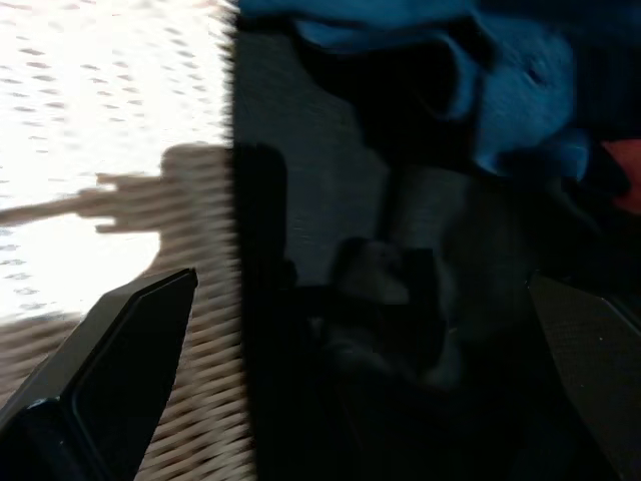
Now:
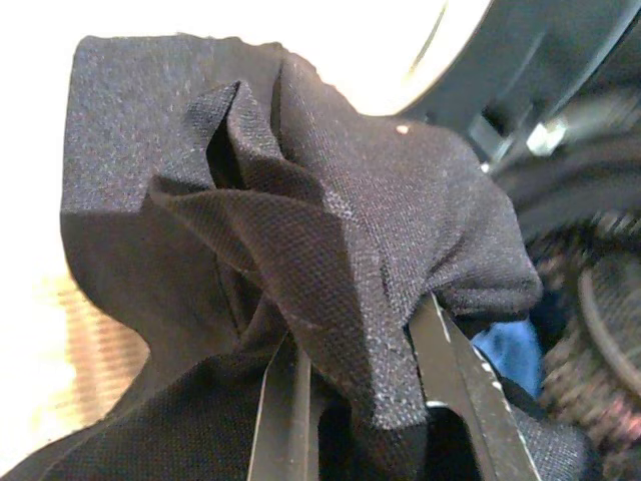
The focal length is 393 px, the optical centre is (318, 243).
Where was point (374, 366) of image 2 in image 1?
moved
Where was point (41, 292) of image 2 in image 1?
[83, 15]
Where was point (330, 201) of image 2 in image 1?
moved
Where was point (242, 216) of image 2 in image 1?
moved
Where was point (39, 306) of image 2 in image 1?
[88, 42]
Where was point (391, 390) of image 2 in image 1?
moved
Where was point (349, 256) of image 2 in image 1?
moved
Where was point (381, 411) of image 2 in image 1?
moved
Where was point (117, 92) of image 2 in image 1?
out of view
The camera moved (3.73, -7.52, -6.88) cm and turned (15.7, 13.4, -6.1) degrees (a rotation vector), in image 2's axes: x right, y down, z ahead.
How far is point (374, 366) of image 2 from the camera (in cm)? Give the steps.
Same point in image 1: it moved, so can't triangulate
Estimated depth ≈ 6.7 cm
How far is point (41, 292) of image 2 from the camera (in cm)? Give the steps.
Same point in image 1: (83, 15)
Lens distortion: small
Corrected for the turn = (83, 15) rotated by (-15.7, -13.4, 6.1) degrees = (2, 89)
Shift in y = 89 − 292 = -203 px
Pixels from centre = 89 − 243 = -154 px
Depth = (focal length × move down − pixels from centre × move ahead) / shift = (393 × (-7.52) − (-154) × (-6.88)) / (-203) = (-2955.36 − 1059.52) / (-203) = -4014.88 / (-203) = 19.8 cm
